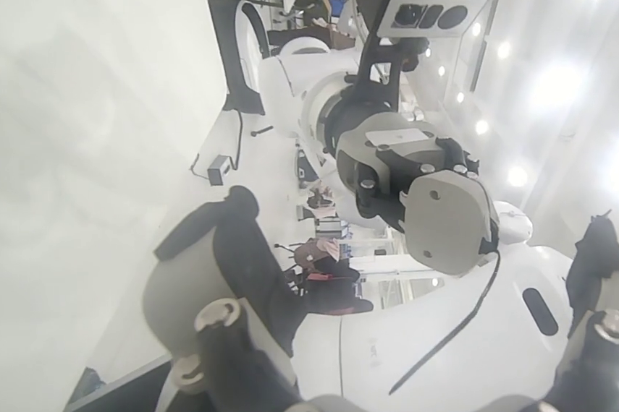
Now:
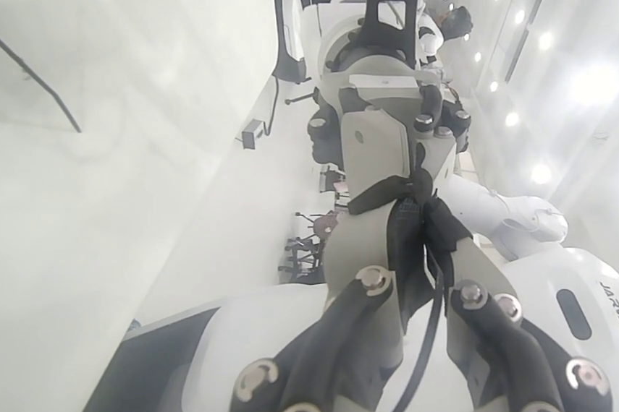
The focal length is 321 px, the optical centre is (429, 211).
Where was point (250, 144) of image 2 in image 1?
[218, 181]
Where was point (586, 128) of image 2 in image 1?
[552, 128]
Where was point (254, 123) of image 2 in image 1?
[220, 160]
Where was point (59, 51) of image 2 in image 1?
out of view
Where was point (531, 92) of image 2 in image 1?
[496, 99]
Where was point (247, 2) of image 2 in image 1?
[187, 44]
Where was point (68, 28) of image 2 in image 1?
out of view
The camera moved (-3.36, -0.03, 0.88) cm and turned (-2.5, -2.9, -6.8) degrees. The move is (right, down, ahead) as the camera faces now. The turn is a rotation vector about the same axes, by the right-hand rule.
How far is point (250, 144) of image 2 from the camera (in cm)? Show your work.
Match in image 1: (218, 181)
Lens distortion: small
Without the rotation = (218, 181) rotated by (2.5, 2.9, 6.8) degrees = (245, 145)
Shift in x = 245 - 250 = -5 px, too small to triangulate
Estimated depth ≈ 228.8 cm
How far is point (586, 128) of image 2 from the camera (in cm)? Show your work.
Match in image 1: (552, 128)
Lens distortion: small
Without the rotation = (552, 128) rotated by (2.5, 2.9, 6.8) degrees = (583, 128)
Shift in x = 583 - 586 = -3 px, too small to triangulate
Estimated depth ≈ 482.9 cm
